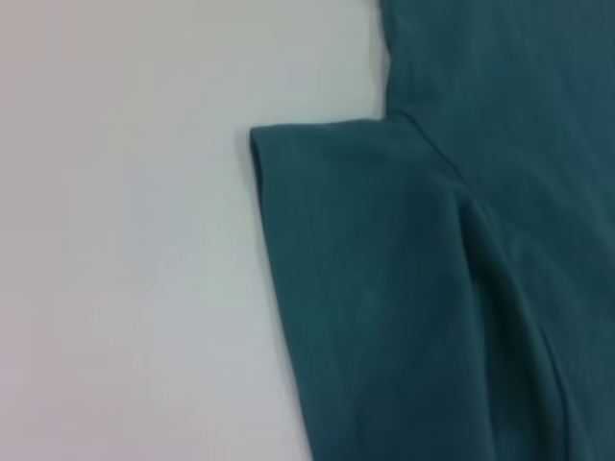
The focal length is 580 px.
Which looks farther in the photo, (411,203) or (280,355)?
(411,203)

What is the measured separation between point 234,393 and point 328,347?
40 millimetres

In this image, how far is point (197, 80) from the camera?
26.6 centimetres

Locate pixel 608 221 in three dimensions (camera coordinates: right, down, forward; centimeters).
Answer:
(15.5, -0.6, 29.8)

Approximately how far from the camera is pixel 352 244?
0.247 m

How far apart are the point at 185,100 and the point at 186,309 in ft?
0.323

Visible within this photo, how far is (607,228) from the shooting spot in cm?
29.5

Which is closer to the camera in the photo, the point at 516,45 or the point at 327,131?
the point at 327,131

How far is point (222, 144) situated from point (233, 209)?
3.3 centimetres

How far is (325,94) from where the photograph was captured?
287 mm

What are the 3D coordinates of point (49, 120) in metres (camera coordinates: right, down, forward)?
(-0.099, -0.044, 0.232)

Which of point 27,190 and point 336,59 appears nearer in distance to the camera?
point 27,190

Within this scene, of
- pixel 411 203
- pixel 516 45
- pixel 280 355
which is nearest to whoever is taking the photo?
pixel 280 355

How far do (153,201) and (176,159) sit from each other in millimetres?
23

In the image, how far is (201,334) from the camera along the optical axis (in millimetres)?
208

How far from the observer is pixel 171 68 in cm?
26.4

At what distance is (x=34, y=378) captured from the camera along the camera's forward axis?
0.185 meters

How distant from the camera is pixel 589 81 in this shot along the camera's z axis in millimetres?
357

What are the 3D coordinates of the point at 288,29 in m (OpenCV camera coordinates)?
(-0.006, -0.105, 0.301)

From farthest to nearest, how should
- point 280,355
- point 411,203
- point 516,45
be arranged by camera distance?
point 516,45 > point 411,203 > point 280,355

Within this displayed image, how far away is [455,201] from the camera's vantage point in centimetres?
27.2

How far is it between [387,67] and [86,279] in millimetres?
191

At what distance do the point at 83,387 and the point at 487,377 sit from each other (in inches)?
5.96
